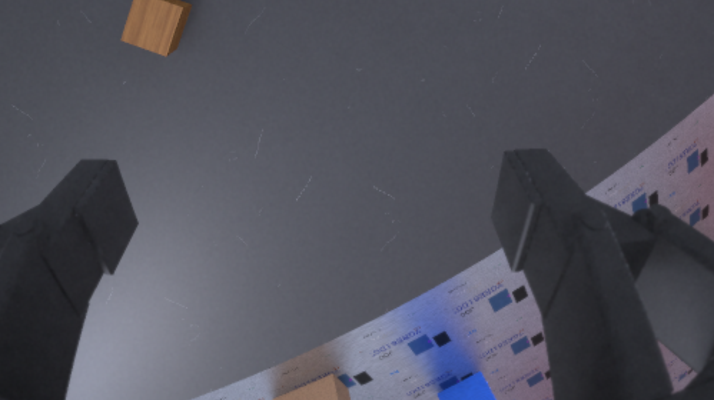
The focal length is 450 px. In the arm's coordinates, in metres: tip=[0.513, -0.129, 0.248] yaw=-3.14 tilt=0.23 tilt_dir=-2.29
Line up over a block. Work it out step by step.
Block: at (156, 22)
Where the gripper would land: (281, 28)
Error right in the image ≈ -0.108 m
Error up in the image ≈ 0.019 m
Image right, in the arm's axes = (cos(yaw), sin(yaw)) = (cos(-3.14), sin(-3.14)) = (-1.000, -0.002)
Image up, in the arm's axes = (-sin(yaw), cos(yaw)) = (0.002, -1.000)
Move = error right × image right + error up × image up = -0.108 × (-1.000, -0.002) + 0.019 × (0.002, -1.000) = (0.108, -0.019) m
Target = tip + move = (0.513, -0.129) + (0.108, -0.019) = (0.621, -0.148) m
Distance to move = √(0.108² + (-0.019)²) = 0.110 m
Already lined up (within 0.02 m)? 0.110 ≥ 0.02, so no
